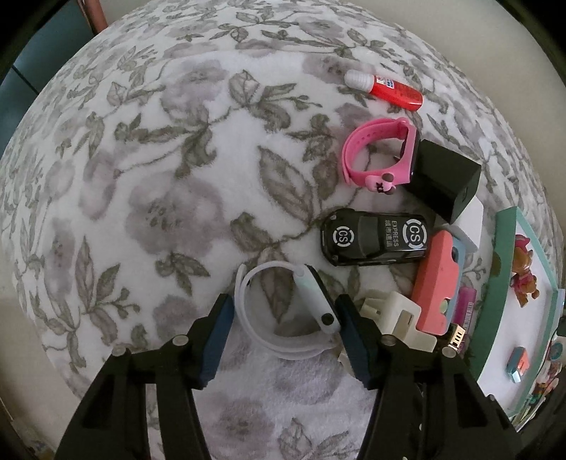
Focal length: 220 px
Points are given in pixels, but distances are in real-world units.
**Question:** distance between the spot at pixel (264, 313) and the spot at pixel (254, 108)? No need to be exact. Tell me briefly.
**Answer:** The distance is about 14cm.

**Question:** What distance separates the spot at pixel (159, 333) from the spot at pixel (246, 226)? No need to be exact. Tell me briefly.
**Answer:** Looks like 9cm.

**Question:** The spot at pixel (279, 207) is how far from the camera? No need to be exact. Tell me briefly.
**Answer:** Estimated at 13cm.

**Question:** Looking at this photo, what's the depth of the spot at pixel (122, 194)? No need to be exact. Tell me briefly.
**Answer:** It's 12cm away.

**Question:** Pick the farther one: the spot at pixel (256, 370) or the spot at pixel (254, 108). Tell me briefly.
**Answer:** The spot at pixel (254, 108), by depth.

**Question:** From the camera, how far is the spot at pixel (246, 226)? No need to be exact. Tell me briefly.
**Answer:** 13cm or so.

